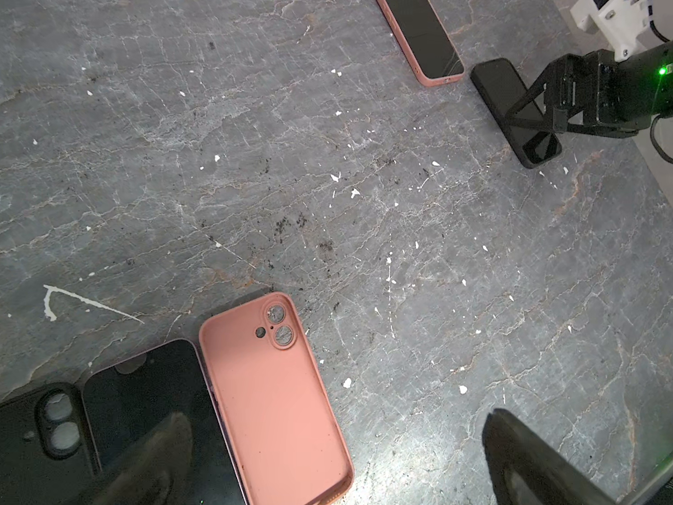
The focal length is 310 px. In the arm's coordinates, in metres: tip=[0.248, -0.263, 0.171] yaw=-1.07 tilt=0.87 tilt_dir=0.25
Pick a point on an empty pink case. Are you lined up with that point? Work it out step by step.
Empty pink case: pixel (277, 407)
Spot straight below the gripper: (282, 406)
Offset right in the image ≈ -0.004 m
Offset up in the image ≈ 0.000 m
Image right, in the arm's axes = (cos(yaw), sin(yaw)) = (cos(-1.07), sin(-1.07)) = (0.480, -0.877)
Image up, in the arm's axes = (-sin(yaw), cos(yaw)) = (0.877, 0.480)
Move = offset right * image right + offset up * image up = -0.004 * (0.480, -0.877) + 0.000 * (0.877, 0.480) = (-0.002, 0.004) m
Goal = tip + move = (0.248, -0.263) + (-0.002, 0.004) = (0.246, -0.259) m
Distance to move = sqrt((-0.002)^2 + 0.004^2) = 0.004 m
Lined up (within 0.02 m)? 0.004 < 0.02, so yes
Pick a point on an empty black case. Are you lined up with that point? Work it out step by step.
Empty black case: pixel (11, 464)
Spot straight below the gripper: (282, 406)
Offset right in the image ≈ -0.159 m
Offset up in the image ≈ -0.028 m
Image right, in the arm's axes = (cos(yaw), sin(yaw)) = (cos(-1.07), sin(-1.07)) = (0.480, -0.877)
Image up, in the arm's axes = (-sin(yaw), cos(yaw)) = (0.877, 0.480)
Move = offset right * image right + offset up * image up = -0.159 * (0.480, -0.877) + (-0.028) * (0.877, 0.480) = (-0.101, 0.126) m
Goal = tip + move = (0.248, -0.263) + (-0.101, 0.126) = (0.147, -0.137) m
Distance to move = sqrt((-0.101)^2 + 0.126^2) = 0.161 m
Lined up (within 0.02 m)? 0.161 >= 0.02, so no
